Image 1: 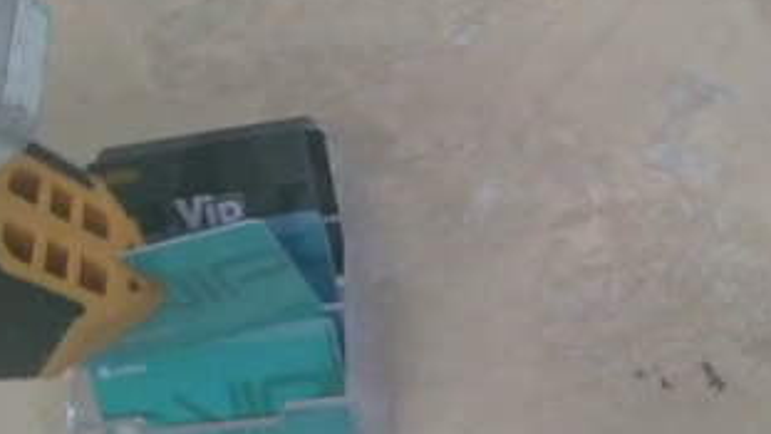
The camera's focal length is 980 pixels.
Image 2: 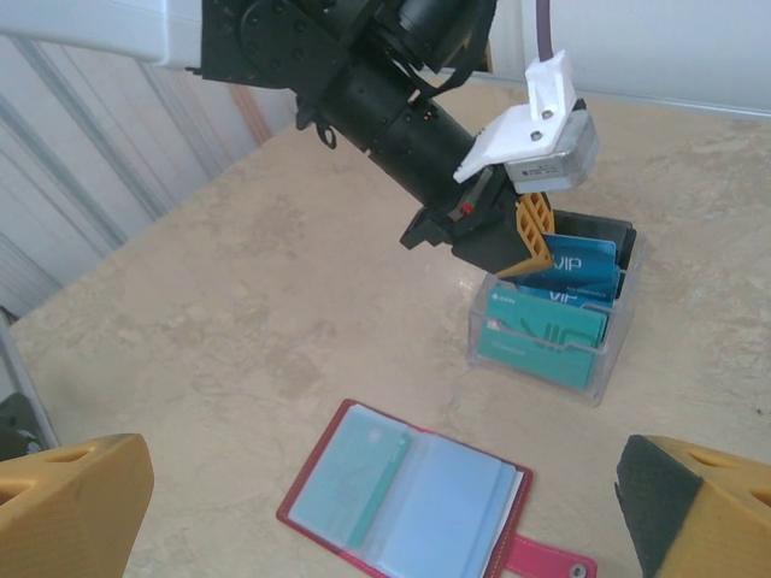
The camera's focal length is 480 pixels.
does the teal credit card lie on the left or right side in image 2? Right.
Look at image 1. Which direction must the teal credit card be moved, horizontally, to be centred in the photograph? Right.
